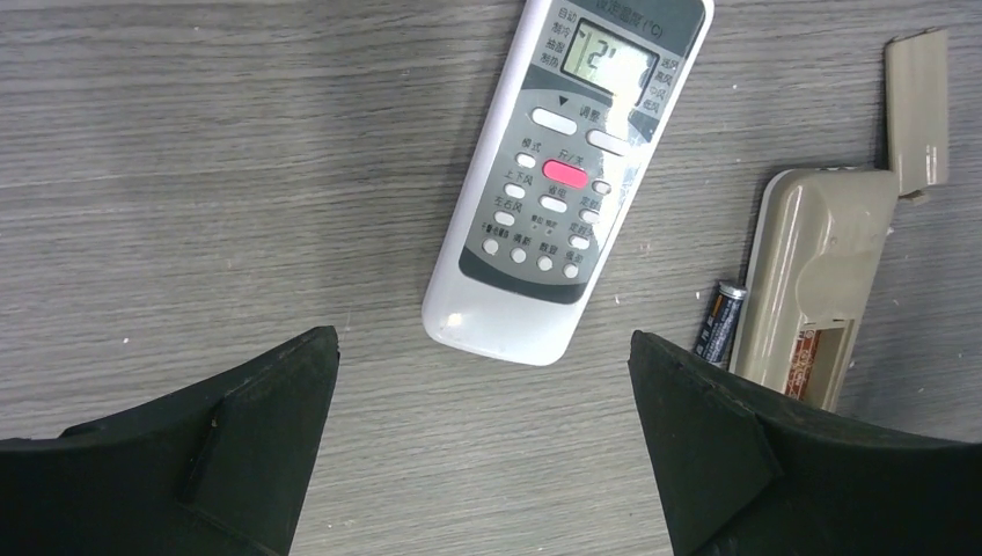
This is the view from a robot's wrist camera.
[request] If you stood opposite the camera facing the lens, which side is the battery @ (720, 321) on, left or right?
[reply] left
[request] Rotating the picture 90 degrees counterclockwise, which would sit farther left, the white remote or the battery @ (720, 321)?
[reply] the white remote
